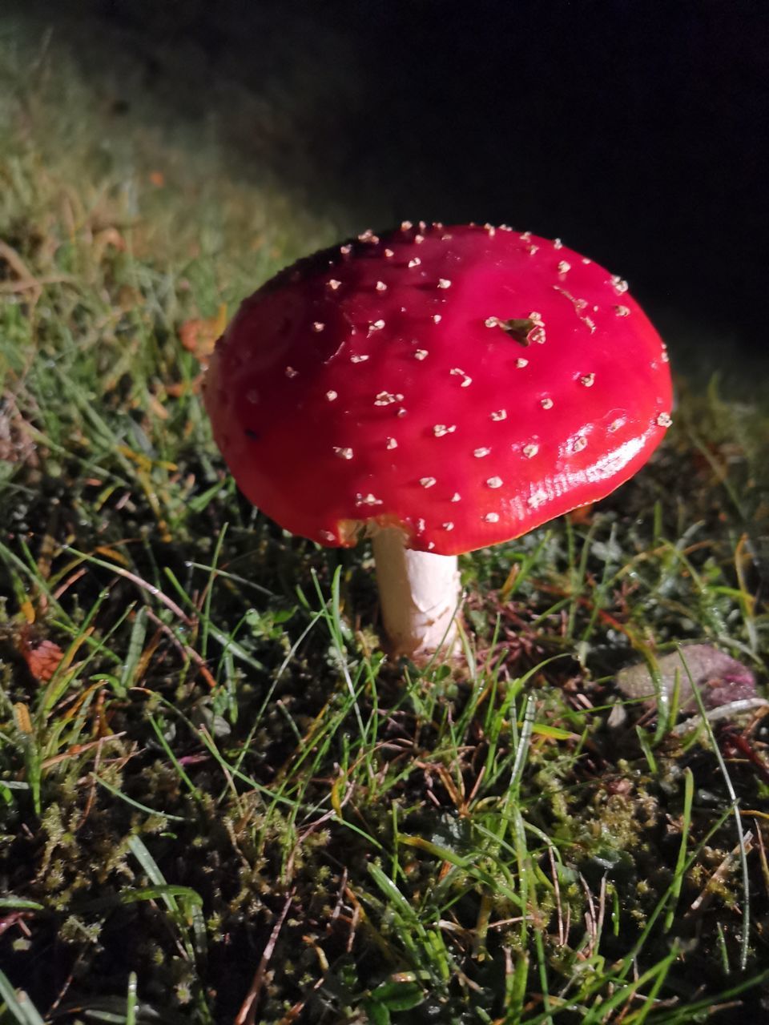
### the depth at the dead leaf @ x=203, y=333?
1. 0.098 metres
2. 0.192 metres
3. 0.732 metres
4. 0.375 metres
4.

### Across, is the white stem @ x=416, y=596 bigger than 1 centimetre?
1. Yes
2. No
1.

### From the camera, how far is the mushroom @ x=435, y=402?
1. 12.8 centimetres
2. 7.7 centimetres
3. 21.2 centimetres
3.

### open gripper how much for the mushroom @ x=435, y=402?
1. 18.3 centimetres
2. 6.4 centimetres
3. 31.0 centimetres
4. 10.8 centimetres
4.

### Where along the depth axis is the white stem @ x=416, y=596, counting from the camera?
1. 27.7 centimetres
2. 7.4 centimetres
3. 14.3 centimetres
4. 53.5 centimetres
1.

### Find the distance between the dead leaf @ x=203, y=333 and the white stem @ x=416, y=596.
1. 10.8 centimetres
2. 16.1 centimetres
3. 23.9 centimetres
2.

